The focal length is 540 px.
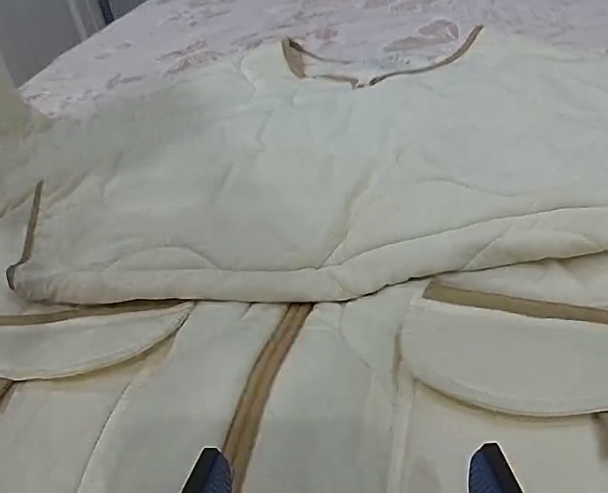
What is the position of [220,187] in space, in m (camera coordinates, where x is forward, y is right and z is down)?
(0.326, -0.050, -0.036)

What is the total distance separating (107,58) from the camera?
0.738 m

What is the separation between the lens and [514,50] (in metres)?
0.398

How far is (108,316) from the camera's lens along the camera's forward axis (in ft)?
0.828

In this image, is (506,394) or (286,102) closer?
(506,394)

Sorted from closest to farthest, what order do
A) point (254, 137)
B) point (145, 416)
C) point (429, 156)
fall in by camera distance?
point (145, 416)
point (429, 156)
point (254, 137)

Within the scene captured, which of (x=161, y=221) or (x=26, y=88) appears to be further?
(x=26, y=88)

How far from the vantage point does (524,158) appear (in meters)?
0.282

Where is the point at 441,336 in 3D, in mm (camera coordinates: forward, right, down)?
(195, 51, 33)

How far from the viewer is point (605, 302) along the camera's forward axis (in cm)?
19.2

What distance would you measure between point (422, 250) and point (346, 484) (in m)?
0.118

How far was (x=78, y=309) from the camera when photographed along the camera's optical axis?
0.262m

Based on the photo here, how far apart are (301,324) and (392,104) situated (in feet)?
0.679

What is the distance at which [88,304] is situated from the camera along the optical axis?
26.7 cm

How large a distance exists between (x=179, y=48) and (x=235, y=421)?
1.977 feet

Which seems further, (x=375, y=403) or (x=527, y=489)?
(x=375, y=403)

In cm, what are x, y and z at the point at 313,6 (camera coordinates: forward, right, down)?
(70.4, 0.8, -33.3)

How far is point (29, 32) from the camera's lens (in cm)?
145.4

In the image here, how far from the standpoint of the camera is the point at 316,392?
188mm

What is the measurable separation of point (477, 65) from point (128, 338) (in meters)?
0.321

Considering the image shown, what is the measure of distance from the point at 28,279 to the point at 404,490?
9.31 inches

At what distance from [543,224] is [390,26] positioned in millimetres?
412

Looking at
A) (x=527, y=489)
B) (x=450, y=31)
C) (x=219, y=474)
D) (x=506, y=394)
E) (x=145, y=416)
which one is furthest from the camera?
(x=450, y=31)
